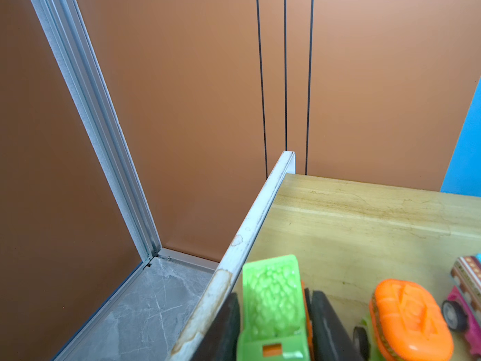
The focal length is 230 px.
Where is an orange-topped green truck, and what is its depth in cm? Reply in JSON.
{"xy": [404, 343], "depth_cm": 8.4}
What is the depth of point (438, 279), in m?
0.142
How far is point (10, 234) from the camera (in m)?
0.369
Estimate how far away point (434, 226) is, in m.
0.179
